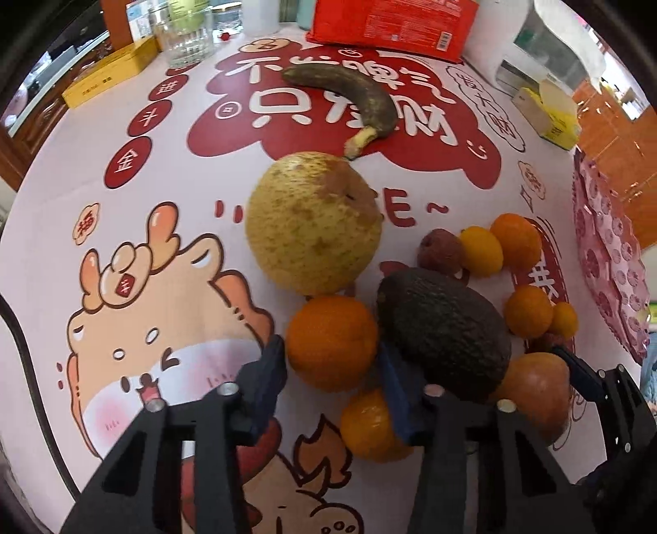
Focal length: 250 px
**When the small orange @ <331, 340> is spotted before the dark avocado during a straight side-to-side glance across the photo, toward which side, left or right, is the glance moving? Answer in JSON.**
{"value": "right"}

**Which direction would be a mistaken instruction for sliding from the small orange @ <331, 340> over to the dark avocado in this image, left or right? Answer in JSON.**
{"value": "left"}

